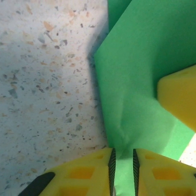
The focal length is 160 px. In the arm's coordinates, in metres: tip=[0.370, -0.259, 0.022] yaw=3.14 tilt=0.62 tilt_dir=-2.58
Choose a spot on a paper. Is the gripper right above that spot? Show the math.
Paper: at (154, 61)
Where the gripper would land: (118, 151)
Gap right in the image ≈ 0.020 m
Gap up in the image ≈ 0.054 m
Image right, in the arm's axes = (cos(yaw), sin(yaw)) = (cos(3.14), sin(3.14)) = (-1.000, 0.002)
Image up, in the arm's axes = (-sin(yaw), cos(yaw)) = (-0.002, -1.000)
Move = gap right × image right + gap up × image up = 0.020 × (-1.000, 0.002) + 0.054 × (-0.002, -1.000) = (-0.020, -0.054) m
Target = tip + move = (0.370, -0.259) + (-0.020, -0.054) = (0.350, -0.313) m
Distance to move = √((-0.020)² + (-0.054)²) = 0.058 m
Lined up (within 0.02 m)? 0.058 ≥ 0.02, so no
